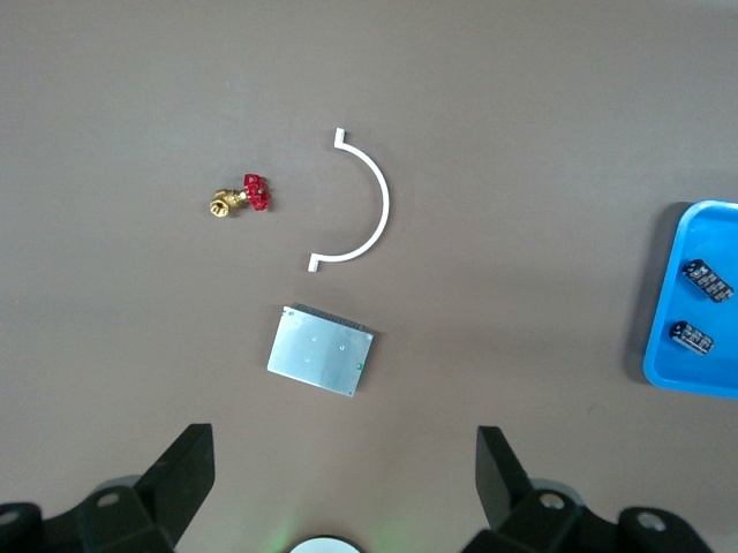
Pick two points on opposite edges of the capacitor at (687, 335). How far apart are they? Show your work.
Actual span ≈ 6.3 cm
Endpoints: (672, 325), (709, 350)
Span in pixels = √((709 - 672)² + (350 - 325)²) = 45 px
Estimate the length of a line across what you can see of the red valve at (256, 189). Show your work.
Actual span ≈ 5.0 cm
Endpoints: (251, 174), (263, 210)
Span in pixels = √((263 - 251)² + (210 - 174)²) = 38 px
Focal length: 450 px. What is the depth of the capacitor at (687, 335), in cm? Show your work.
Distance from the camera = focal length · actual span / span in pixels = 450 · 6.3 / 45 = 63.0 cm
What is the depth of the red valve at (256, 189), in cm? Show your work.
Distance from the camera = focal length · actual span / span in pixels = 450 · 5.0 / 38 = 59.2 cm
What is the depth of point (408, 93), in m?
0.601
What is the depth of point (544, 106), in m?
0.596
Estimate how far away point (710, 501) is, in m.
0.678
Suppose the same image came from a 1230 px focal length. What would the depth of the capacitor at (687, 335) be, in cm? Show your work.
Distance from the camera = focal length · actual span / span in pixels = 1230 · 6.3 / 45 = 172.2 cm
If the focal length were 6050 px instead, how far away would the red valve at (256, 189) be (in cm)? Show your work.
Distance from the camera = focal length · actual span / span in pixels = 6050 · 5.0 / 38 = 796.1 cm
